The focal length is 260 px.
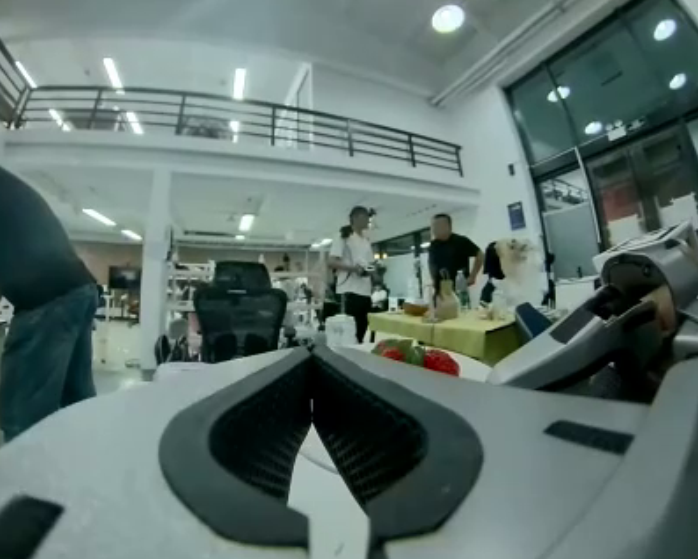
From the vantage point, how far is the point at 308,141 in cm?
382.6

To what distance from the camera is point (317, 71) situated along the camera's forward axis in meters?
3.945

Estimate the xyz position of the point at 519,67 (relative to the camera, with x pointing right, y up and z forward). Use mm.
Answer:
(3436, 3718, 3701)

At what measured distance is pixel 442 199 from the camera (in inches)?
185.67

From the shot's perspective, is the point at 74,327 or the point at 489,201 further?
the point at 489,201

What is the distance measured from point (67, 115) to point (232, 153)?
2781 mm

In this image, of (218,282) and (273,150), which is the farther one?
(273,150)

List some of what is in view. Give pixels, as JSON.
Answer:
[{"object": "strawberries", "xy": [419, 359]}]

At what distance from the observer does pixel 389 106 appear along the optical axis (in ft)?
15.214

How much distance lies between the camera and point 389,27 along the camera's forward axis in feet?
12.512

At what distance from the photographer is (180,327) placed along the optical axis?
2.826m

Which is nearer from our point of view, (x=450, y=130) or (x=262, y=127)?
(x=262, y=127)

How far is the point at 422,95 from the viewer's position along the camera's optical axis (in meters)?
5.094

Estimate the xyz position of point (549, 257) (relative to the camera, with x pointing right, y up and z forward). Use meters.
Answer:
(3.209, 0.213, 3.896)

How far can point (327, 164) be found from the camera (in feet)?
11.581

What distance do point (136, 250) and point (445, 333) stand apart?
7.945m

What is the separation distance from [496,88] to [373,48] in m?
2.691

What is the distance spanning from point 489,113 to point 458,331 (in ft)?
17.065
